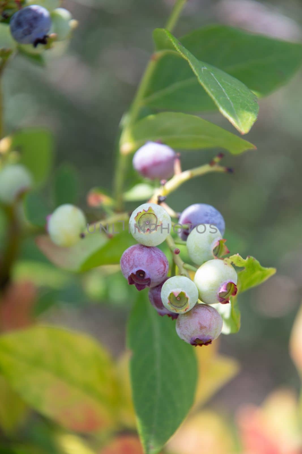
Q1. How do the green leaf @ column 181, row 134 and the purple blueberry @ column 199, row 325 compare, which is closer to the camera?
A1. The purple blueberry.

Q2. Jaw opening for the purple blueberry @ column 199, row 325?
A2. Around 1.1 cm.

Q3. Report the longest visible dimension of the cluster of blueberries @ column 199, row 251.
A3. Around 4.8 cm.

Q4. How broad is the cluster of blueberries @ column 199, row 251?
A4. Around 2.5 cm.

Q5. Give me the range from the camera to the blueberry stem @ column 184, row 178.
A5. Around 18.0 cm.

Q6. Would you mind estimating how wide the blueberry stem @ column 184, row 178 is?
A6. Around 0.3 cm.

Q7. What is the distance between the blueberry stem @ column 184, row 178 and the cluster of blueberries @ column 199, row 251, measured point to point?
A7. Around 2.8 cm.

